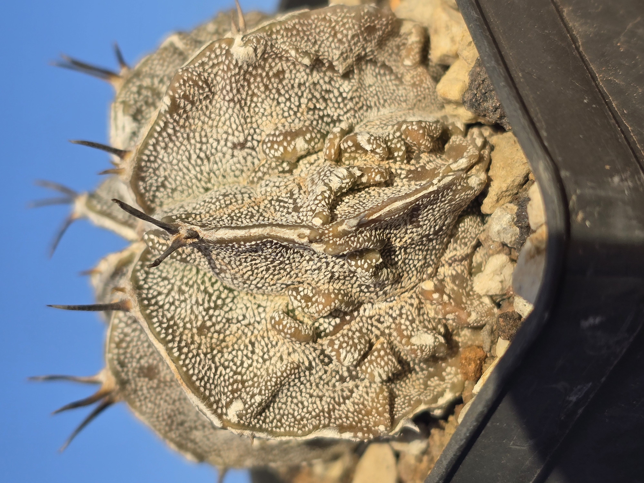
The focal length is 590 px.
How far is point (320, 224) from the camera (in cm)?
7.4
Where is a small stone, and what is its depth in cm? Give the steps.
Location: (505, 171)
Edge pixels: (491, 214), (513, 134)
Size in the image = √((513 - 491)² + (214 - 134)²) = 83 px
Real size ≈ 1.1 cm
Depth = focal length · real size / size in the image = 590 · 1.1 / 83 = 7.8 cm
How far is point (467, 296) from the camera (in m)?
0.084
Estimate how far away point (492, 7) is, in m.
0.070
